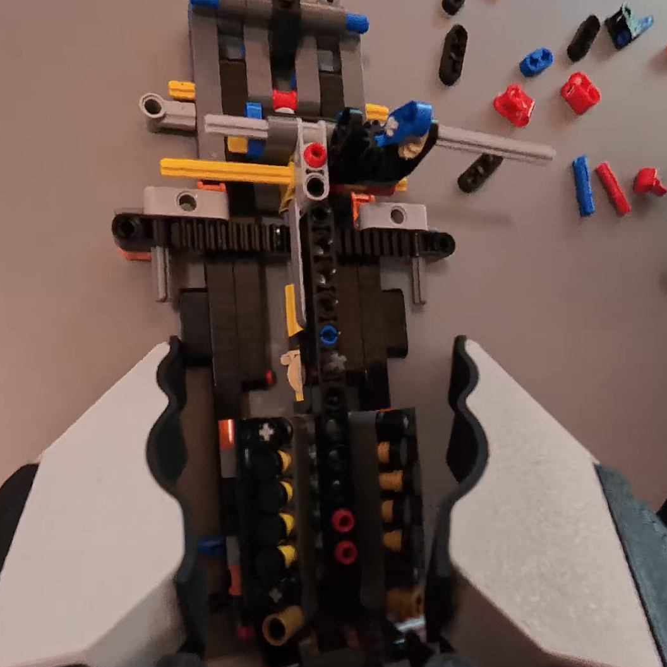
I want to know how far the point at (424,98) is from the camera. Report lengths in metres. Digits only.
0.205
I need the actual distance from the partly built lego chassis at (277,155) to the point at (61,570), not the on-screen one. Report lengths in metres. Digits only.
0.118
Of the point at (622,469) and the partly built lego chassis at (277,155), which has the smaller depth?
partly built lego chassis at (277,155)
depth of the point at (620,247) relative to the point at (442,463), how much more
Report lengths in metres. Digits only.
0.054
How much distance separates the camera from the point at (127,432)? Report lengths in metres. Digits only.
0.094
